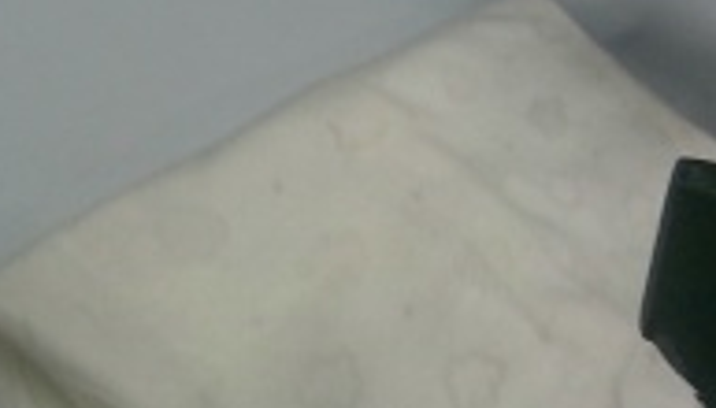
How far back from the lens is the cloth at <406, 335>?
approximately 18.5 centimeters
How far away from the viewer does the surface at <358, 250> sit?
approximately 19.2 centimeters
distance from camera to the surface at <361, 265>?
approximately 19.0 centimeters
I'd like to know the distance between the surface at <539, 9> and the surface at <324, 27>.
approximately 9.7 centimeters
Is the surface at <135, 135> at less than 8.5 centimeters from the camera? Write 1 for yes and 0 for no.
0
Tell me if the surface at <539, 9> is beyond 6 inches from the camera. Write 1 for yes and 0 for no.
1
